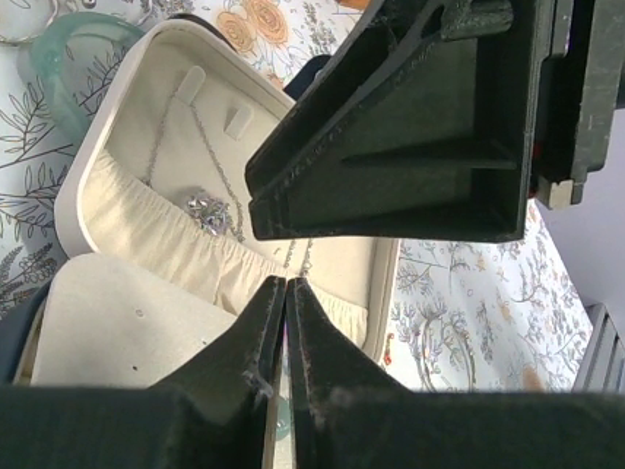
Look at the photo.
1. farther from camera: point (308, 365) than point (282, 199)? Reply YES or NO.
NO
2. So how far away from us is point (434, 373) in this picture? Roughly is fine.
about 36 cm
3. What's the spatial distance between point (308, 365) and point (523, 0)? Roughly is fine.
about 10 cm
4. Can you tell me which is farther away, point (523, 0) or point (121, 32)?
point (121, 32)
